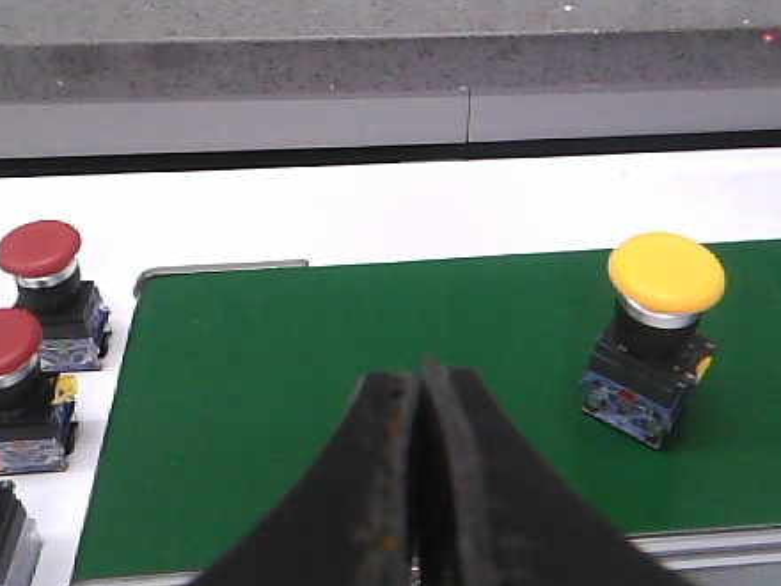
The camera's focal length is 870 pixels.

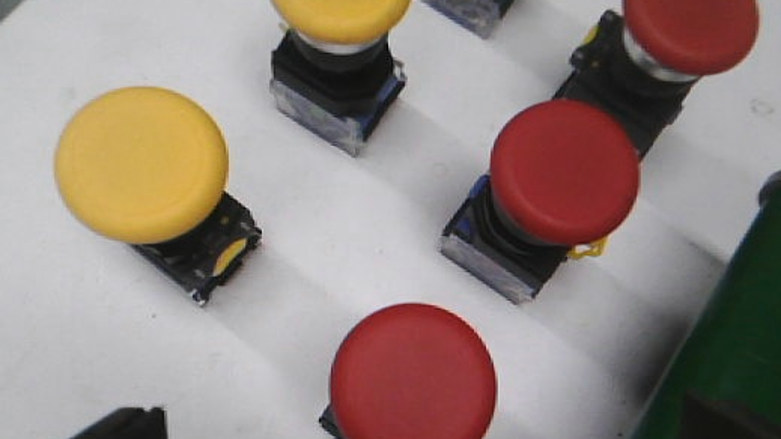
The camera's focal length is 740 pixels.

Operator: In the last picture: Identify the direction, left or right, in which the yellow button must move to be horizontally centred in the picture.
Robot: Right
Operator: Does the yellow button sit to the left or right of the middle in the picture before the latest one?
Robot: Right
